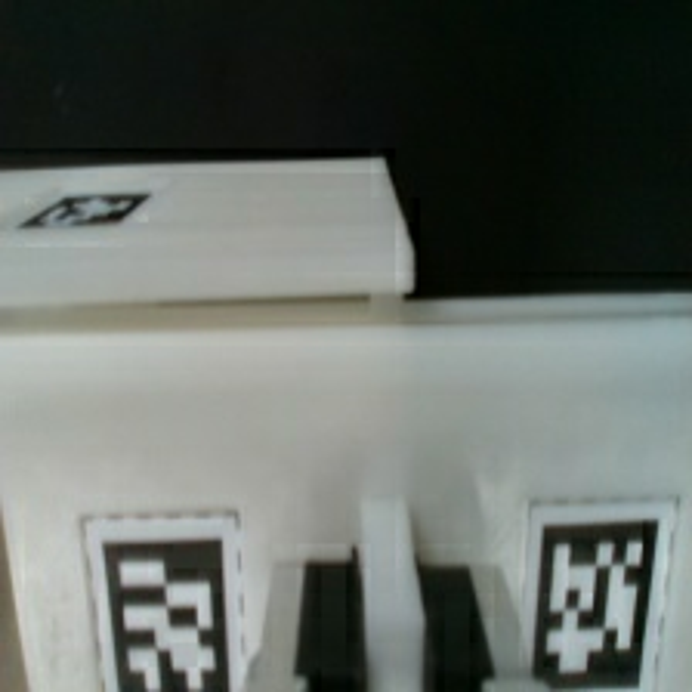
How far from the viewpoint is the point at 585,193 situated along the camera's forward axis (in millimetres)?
129

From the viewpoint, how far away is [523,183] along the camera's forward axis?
0.420 ft

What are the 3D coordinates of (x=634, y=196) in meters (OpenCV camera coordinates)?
(0.075, -0.021, 0.129)

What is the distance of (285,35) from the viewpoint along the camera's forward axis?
0.395 feet

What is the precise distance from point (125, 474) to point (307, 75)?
68mm

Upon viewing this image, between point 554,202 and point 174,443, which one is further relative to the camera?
point 554,202

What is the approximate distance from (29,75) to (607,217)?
0.15 metres

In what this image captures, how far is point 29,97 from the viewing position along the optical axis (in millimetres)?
123

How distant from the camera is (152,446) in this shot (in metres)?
0.11

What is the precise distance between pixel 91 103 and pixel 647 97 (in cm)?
14.0

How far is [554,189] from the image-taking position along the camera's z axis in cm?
12.8

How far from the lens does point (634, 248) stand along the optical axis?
0.431 feet

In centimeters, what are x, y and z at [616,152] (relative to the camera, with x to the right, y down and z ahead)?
(6.9, -2.7, 12.7)

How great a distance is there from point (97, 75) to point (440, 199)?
88mm

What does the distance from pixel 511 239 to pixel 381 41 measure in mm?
45

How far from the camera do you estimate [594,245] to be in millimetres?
131

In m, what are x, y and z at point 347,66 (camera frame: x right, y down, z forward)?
(-0.001, -0.039, 0.122)

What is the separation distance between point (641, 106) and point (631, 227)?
0.02 m

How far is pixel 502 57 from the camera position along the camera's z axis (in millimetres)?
122
